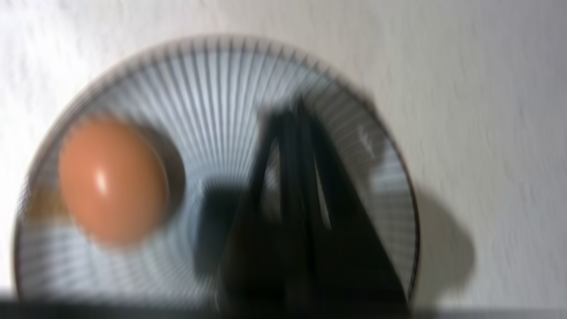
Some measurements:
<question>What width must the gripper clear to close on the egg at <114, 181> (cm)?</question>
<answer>4.3 cm.</answer>
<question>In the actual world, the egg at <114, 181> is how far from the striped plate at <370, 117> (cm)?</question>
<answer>12.4 cm.</answer>
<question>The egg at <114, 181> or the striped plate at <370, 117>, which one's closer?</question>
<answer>The egg.</answer>
